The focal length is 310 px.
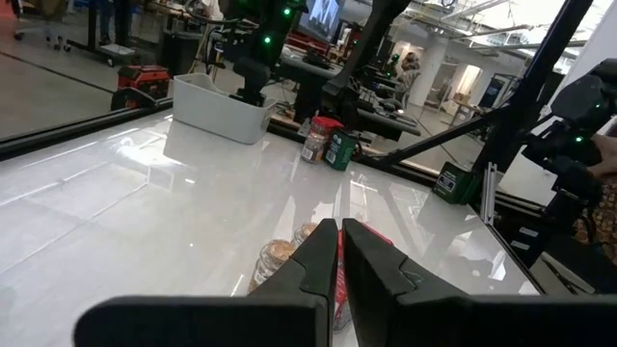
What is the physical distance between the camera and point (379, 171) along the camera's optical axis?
0.741 m

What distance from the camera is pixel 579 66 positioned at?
9.050 feet

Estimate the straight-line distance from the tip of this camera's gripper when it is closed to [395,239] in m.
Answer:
0.387

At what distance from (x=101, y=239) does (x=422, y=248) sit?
411mm

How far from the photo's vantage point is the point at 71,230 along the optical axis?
0.284 m

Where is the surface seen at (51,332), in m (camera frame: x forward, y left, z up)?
(0.205, 0.172, -0.103)

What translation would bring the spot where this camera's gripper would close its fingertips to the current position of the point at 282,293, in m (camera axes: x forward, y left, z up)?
(-0.052, 0.015, -0.002)

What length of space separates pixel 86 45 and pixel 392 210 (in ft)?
14.270

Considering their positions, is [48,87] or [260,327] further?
[48,87]

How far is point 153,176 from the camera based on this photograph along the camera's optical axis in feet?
1.334

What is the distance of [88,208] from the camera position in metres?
0.316

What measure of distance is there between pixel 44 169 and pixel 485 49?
4.529m

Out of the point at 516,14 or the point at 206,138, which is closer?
the point at 206,138

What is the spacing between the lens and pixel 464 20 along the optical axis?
12.642 feet

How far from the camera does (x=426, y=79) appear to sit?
4084mm

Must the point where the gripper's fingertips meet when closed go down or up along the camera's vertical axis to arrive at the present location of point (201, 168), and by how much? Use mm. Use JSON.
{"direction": "up", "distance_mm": 32}

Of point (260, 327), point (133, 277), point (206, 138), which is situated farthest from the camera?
point (206, 138)

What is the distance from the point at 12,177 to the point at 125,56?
3803 mm

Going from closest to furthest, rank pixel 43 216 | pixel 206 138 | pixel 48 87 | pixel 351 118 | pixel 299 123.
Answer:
pixel 43 216 → pixel 206 138 → pixel 351 118 → pixel 299 123 → pixel 48 87

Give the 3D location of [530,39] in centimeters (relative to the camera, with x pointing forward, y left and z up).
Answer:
(366.7, -260.9, 164.1)

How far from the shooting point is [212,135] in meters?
0.596

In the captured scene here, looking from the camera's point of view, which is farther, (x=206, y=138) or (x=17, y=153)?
(x=206, y=138)

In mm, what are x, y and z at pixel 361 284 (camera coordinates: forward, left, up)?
(78, -12, -27)

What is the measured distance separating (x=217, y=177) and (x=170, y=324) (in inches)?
17.39

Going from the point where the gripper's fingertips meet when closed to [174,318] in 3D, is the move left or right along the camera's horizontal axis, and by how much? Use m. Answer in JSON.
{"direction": "left", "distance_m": 0.026}

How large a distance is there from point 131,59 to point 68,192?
3838 mm

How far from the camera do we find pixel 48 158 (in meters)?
0.368
